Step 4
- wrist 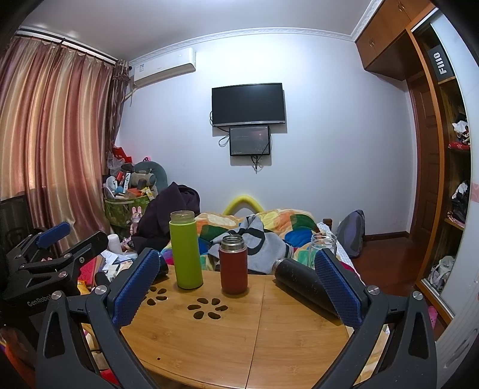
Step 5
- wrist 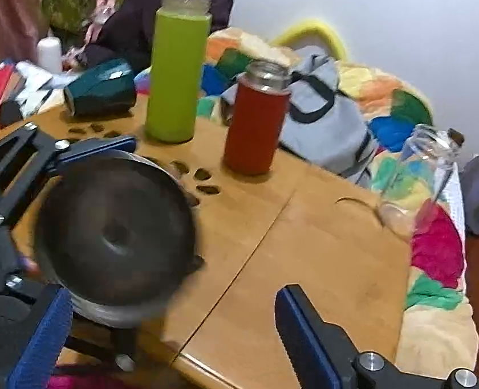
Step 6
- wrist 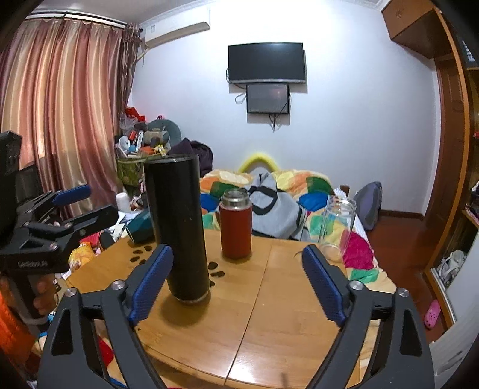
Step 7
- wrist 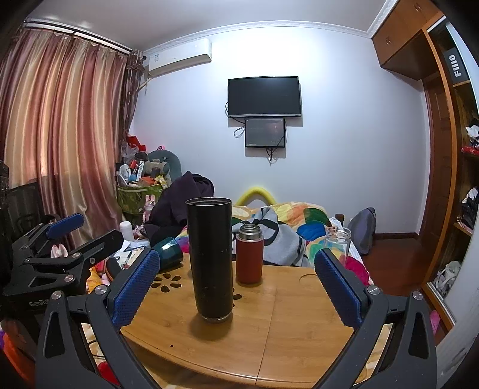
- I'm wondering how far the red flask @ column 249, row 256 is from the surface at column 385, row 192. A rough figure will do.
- ~2.0 meters
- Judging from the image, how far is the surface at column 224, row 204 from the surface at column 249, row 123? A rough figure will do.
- 1.7 meters
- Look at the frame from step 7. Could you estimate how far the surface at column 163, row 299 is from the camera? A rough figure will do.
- The surface at column 163, row 299 sits about 0.3 meters away.
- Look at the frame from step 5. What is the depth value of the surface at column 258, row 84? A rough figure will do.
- Looks like 0.4 meters.
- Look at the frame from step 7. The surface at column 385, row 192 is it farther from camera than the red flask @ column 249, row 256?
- yes
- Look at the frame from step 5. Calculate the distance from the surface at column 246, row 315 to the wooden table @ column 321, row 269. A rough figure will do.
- About 0.1 meters apart.
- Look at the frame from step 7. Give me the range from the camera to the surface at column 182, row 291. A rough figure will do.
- The surface at column 182, row 291 sits about 0.4 meters away.
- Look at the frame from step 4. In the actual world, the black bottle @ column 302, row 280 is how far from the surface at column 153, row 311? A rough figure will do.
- Straight line: 0.3 meters.
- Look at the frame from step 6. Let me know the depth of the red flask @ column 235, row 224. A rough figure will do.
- Maybe 0.3 meters.
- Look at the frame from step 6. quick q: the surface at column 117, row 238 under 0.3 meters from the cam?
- no
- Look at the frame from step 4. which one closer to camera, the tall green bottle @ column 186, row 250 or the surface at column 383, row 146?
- The tall green bottle @ column 186, row 250.
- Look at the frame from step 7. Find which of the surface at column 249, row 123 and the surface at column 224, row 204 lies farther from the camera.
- The surface at column 249, row 123, by depth.
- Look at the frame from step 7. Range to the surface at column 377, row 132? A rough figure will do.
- Depth: 1.5 meters.
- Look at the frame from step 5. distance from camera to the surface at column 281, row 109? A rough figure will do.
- 0.4 meters, roughly.
